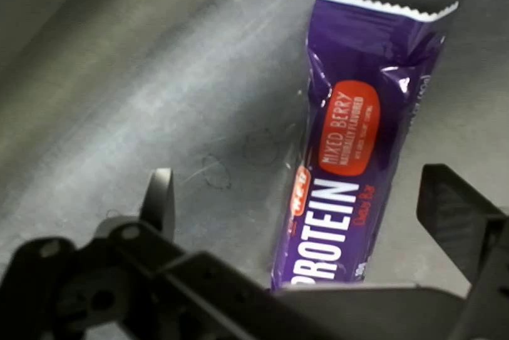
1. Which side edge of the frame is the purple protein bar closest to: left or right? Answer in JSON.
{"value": "right"}
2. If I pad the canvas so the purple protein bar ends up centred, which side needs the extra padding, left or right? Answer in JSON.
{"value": "right"}
